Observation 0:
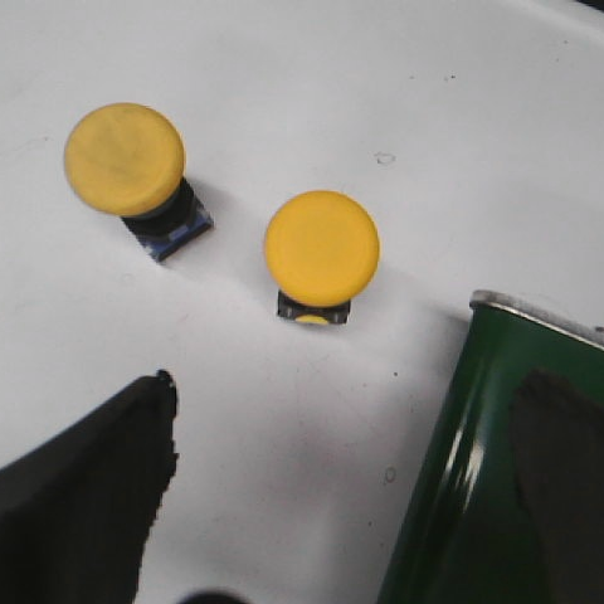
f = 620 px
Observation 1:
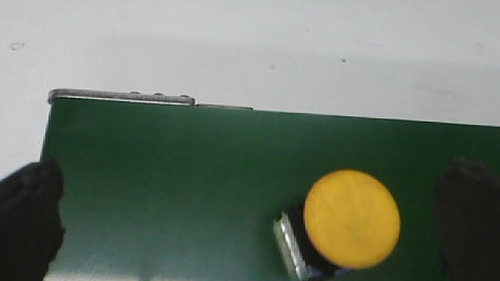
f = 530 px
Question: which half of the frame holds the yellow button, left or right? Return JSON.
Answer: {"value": "right"}

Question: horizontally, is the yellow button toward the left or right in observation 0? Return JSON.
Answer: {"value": "left"}

